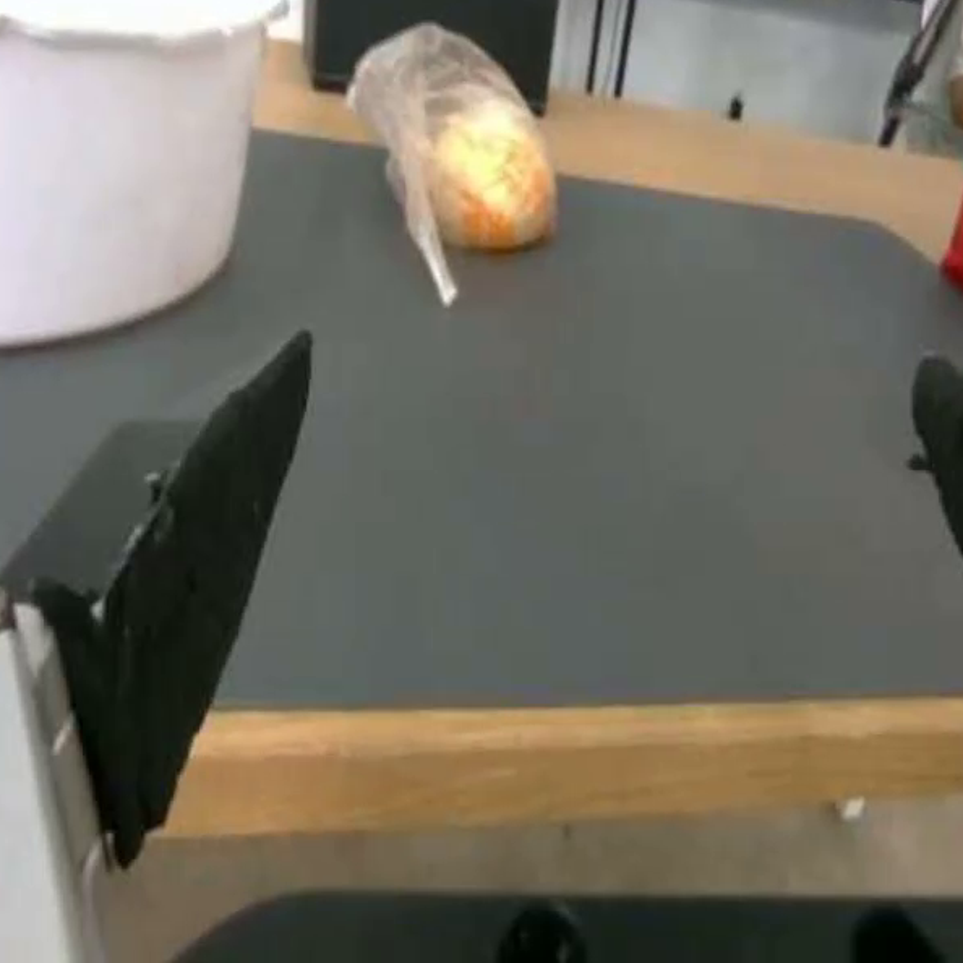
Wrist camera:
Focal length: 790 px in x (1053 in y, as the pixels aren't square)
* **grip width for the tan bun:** 2.6 inches
